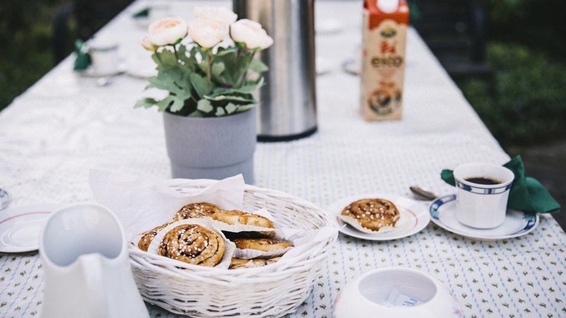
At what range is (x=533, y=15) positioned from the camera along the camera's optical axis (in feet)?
13.5

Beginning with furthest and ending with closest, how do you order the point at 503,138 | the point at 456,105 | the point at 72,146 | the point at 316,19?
the point at 503,138 > the point at 316,19 > the point at 456,105 > the point at 72,146

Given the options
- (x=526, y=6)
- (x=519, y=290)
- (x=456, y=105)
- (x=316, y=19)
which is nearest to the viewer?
(x=519, y=290)

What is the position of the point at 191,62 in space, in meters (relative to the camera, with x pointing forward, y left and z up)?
(0.92, 0.15, 0.16)

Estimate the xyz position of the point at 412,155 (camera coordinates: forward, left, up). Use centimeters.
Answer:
(116, -27, 1)

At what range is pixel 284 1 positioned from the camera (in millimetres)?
1109

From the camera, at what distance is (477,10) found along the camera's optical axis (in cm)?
268

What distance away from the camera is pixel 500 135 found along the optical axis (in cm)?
301

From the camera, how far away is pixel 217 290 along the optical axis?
0.59m

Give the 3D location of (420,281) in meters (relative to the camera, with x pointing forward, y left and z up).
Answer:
(0.60, -0.15, -0.13)

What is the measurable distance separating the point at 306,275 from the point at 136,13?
182 centimetres

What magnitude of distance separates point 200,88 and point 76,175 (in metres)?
0.36

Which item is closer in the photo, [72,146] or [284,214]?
[284,214]

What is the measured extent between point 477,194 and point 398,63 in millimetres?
521

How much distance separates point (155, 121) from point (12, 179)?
1.30ft

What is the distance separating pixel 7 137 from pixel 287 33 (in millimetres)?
674

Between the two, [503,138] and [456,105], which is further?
[503,138]

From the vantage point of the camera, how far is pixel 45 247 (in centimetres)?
53

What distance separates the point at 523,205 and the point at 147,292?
1.90 feet

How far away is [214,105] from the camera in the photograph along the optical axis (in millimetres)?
917

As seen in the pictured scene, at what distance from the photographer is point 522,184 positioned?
2.82 ft

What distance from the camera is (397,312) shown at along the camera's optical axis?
531 millimetres

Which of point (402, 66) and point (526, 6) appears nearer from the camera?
point (402, 66)
